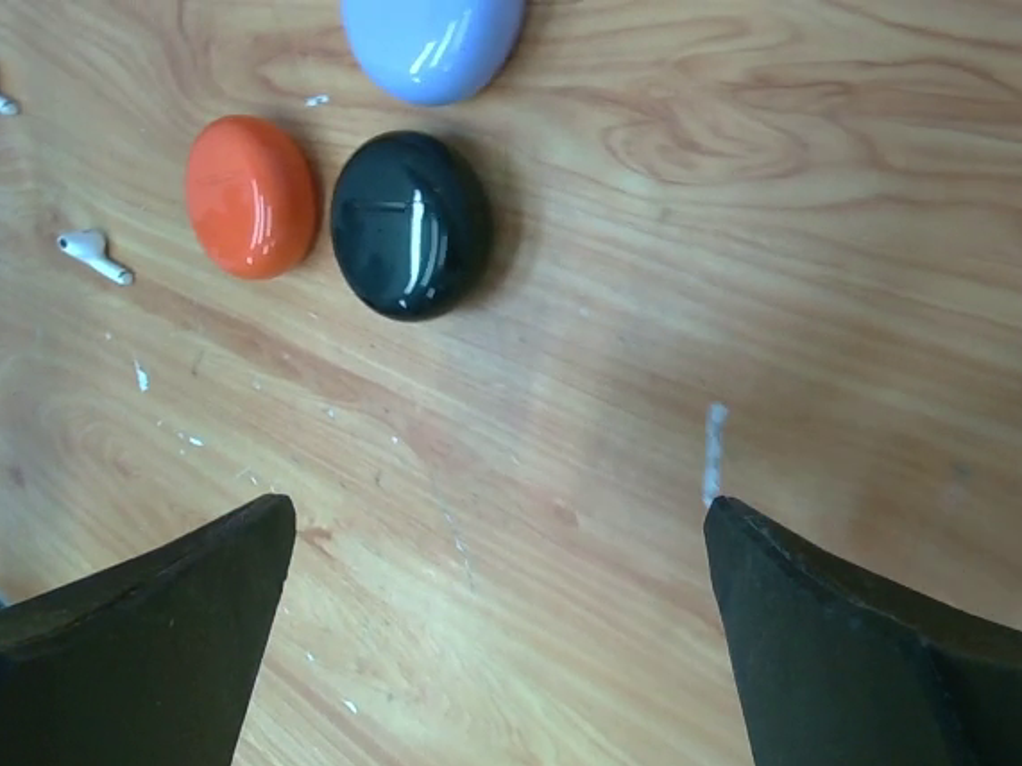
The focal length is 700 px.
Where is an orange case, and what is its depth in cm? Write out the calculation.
Pixel: (251, 197)
Opposite edges: (254, 117), (254, 278)
Size in pixels = 278 − 117 = 161 px
Physical size ≈ 4.7 cm
Depth = focal length × physical size / size in pixels = 700 × 4.7 / 161 = 20.4 cm
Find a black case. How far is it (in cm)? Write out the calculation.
Pixel: (408, 222)
Opposite edges: (411, 133), (411, 321)
Size in pixels = 321 − 133 = 188 px
Physical size ≈ 4.7 cm
Depth = focal length × physical size / size in pixels = 700 × 4.7 / 188 = 17.5 cm
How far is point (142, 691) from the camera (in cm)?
9.3
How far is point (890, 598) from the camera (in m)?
0.09
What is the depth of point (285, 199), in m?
0.20
